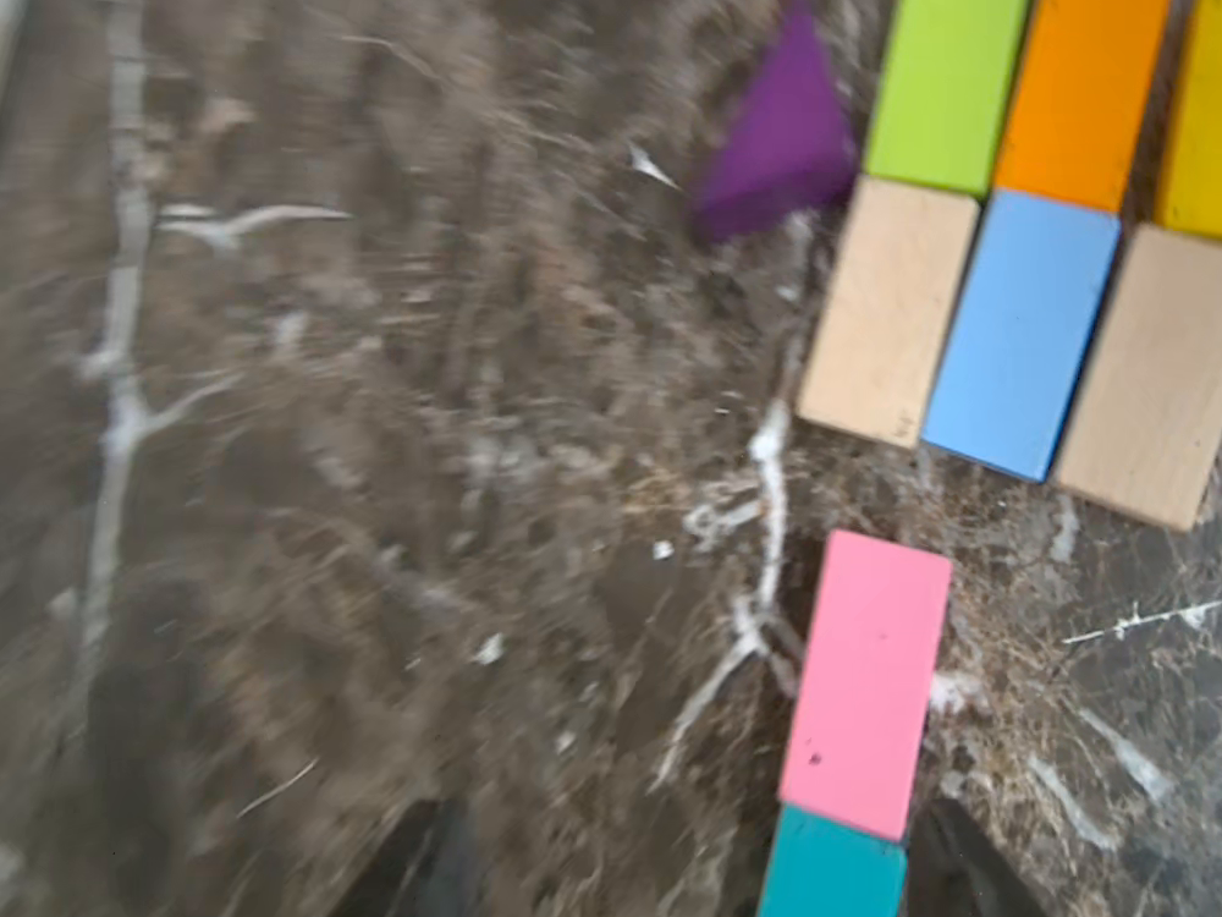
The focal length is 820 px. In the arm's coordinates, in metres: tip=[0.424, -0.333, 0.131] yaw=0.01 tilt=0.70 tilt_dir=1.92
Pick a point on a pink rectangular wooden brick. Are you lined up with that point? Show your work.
Pink rectangular wooden brick: pixel (871, 684)
Spot straight below the gripper: (804, 685)
Error right in the picture ≈ 0.016 m
Error up in the picture ≈ 0.001 m
Picture right, in the arm's axes = (cos(yaw), sin(yaw)) = (cos(0.01), sin(0.01)) = (1.000, 0.010)
Picture up, in the arm's axes = (-sin(yaw), cos(yaw)) = (-0.010, 1.000)
Move = error right * picture right + error up * picture up = 0.016 * (1.000, 0.010) + 0.001 * (-0.010, 1.000) = (0.016, 0.001) m
New position = tip + move = (0.424, -0.333) + (0.016, 0.001) = (0.440, -0.332) m
Distance to move = sqrt(0.016^2 + 0.001^2) = 0.016 m
Lined up (within 0.02 m)? 0.016 < 0.02, so yes
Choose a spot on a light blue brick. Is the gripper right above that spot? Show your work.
Light blue brick: pixel (1023, 339)
Spot straight below the gripper: (804, 685)
Error right in the picture ≈ 0.054 m
Error up in the picture ≈ 0.075 m
Picture right, in the arm's axes = (cos(yaw), sin(yaw)) = (cos(0.01), sin(0.01)) = (1.000, 0.010)
Picture up, in the arm's axes = (-sin(yaw), cos(yaw)) = (-0.010, 1.000)
Move = error right * picture right + error up * picture up = 0.054 * (1.000, 0.010) + 0.075 * (-0.010, 1.000) = (0.053, 0.076) m
New position = tip + move = (0.424, -0.333) + (0.053, 0.076) = (0.477, -0.257) m
Distance to move = sqrt(0.053^2 + 0.076^2) = 0.093 m
Lined up (within 0.02 m)? 0.093 >= 0.02, so no
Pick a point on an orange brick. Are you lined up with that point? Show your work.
Orange brick: pixel (1084, 82)
Spot straight below the gripper: (804, 685)
Error right in the picture ≈ 0.072 m
Error up in the picture ≈ 0.133 m
Picture right, in the arm's axes = (cos(yaw), sin(yaw)) = (cos(0.01), sin(0.01)) = (1.000, 0.010)
Picture up, in the arm's axes = (-sin(yaw), cos(yaw)) = (-0.010, 1.000)
Move = error right * picture right + error up * picture up = 0.072 * (1.000, 0.010) + 0.133 * (-0.010, 1.000) = (0.071, 0.134) m
New position = tip + move = (0.424, -0.333) + (0.071, 0.134) = (0.495, -0.199) m
Distance to move = sqrt(0.071^2 + 0.134^2) = 0.152 m
Lined up (within 0.02 m)? 0.152 >= 0.02, so no
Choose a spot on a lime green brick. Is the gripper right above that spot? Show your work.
Lime green brick: pixel (950, 65)
Spot straight below the gripper: (804, 685)
Error right in the picture ≈ 0.041 m
Error up in the picture ≈ 0.142 m
Picture right, in the arm's axes = (cos(yaw), sin(yaw)) = (cos(0.01), sin(0.01)) = (1.000, 0.010)
Picture up, in the arm's axes = (-sin(yaw), cos(yaw)) = (-0.010, 1.000)
Move = error right * picture right + error up * picture up = 0.041 * (1.000, 0.010) + 0.142 * (-0.010, 1.000) = (0.040, 0.142) m
New position = tip + move = (0.424, -0.333) + (0.040, 0.142) = (0.464, -0.191) m
Distance to move = sqrt(0.040^2 + 0.142^2) = 0.148 m
Lined up (within 0.02 m)? 0.148 >= 0.02, so no
